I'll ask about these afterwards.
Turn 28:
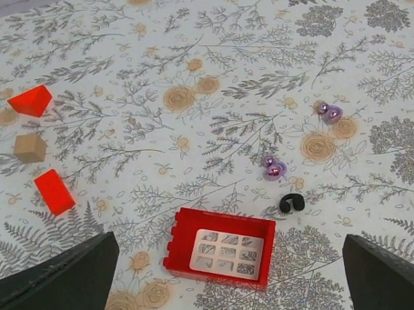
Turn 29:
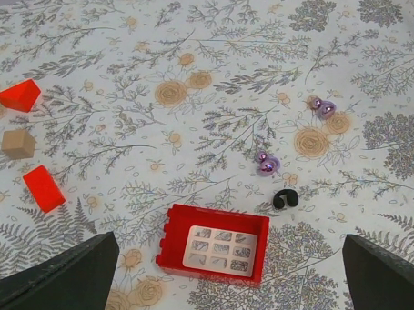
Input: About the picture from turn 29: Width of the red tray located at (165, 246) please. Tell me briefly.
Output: Probably around 6.8 cm.
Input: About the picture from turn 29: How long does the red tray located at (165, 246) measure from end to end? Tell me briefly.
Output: close to 10.0 cm
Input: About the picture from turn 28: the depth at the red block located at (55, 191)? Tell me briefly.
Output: About 43.6 cm.
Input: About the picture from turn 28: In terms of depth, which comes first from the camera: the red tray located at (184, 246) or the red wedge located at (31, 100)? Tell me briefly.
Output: That's the red tray.
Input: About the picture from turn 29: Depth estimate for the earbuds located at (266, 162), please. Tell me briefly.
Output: Roughly 42.3 cm.
